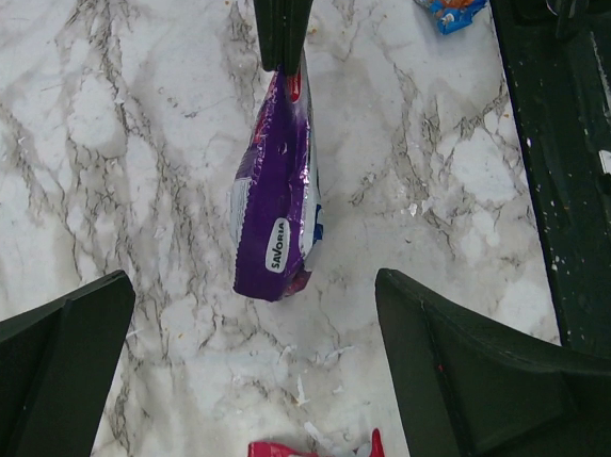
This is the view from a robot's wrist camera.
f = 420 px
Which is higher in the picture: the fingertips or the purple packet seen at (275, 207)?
the purple packet seen at (275, 207)
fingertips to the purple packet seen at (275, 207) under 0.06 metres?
yes
